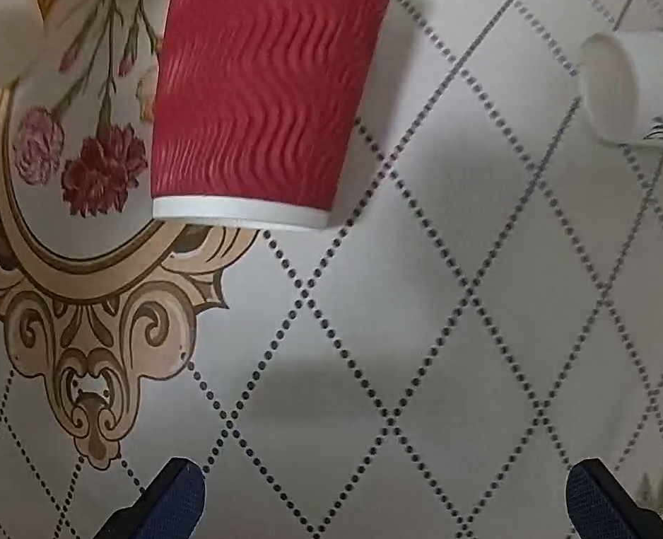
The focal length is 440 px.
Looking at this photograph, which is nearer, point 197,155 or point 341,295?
point 197,155

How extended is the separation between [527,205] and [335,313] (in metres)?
0.125

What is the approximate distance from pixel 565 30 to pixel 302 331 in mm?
270

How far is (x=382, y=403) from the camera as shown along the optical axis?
0.221 m

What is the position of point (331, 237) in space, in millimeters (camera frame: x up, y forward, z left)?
(17, 229, 0)

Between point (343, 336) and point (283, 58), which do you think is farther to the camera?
point (343, 336)

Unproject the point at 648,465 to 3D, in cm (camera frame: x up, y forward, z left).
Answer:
(-12.7, 21.4, -21.3)

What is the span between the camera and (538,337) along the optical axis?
0.733 ft

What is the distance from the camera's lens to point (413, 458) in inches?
8.58

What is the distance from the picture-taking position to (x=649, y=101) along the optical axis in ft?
0.567

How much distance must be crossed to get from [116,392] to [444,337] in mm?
188

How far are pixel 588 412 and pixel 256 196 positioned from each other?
0.221m

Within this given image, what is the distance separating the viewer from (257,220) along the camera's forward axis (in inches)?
6.28

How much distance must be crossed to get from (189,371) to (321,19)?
0.182m

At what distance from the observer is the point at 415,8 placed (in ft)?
0.794

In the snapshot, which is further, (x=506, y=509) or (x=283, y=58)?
(x=506, y=509)

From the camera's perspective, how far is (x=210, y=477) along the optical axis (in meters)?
0.218

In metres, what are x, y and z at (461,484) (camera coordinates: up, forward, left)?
(-0.120, 0.216, -0.072)

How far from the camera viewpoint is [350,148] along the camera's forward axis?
0.767 ft

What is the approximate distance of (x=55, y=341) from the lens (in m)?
0.227

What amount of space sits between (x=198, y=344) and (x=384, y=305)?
0.332 feet
